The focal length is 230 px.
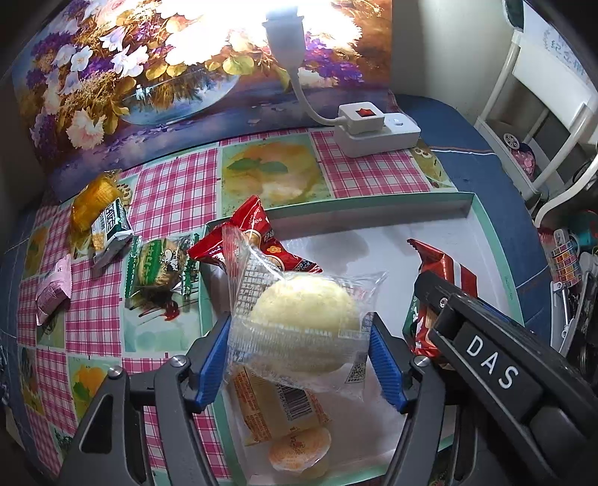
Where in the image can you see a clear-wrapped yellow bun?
[305, 318]

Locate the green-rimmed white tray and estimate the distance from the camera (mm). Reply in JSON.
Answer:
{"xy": [374, 200], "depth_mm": 198}

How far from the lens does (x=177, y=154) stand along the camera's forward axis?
0.878 ft

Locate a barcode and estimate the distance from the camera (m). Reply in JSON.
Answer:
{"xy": [295, 402], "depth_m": 0.131}

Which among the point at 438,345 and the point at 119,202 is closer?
the point at 438,345

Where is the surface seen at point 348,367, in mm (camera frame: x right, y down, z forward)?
(24, 53, 100)

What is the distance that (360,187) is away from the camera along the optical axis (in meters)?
0.235

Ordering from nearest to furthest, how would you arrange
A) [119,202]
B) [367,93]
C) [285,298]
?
1. [285,298]
2. [119,202]
3. [367,93]

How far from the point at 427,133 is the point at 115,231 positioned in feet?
1.463

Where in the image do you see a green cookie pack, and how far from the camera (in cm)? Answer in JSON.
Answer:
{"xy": [161, 262], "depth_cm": 18.3}

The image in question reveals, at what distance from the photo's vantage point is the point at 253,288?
0.105m

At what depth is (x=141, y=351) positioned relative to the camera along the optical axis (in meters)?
0.170

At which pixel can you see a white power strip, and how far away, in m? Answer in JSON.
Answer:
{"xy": [378, 129], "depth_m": 0.230}

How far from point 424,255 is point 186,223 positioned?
22.2 cm

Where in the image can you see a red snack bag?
[258, 239]

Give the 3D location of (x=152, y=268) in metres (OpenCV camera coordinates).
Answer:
(-0.133, 0.011, 0.180)

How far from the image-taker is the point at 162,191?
9.51 inches

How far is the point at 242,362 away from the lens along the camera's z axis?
0.096 meters

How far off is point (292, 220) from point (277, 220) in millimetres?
14

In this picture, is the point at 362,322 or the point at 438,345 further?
the point at 362,322

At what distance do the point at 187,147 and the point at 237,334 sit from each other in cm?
28.5

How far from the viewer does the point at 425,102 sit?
330 millimetres

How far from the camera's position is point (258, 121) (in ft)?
0.854
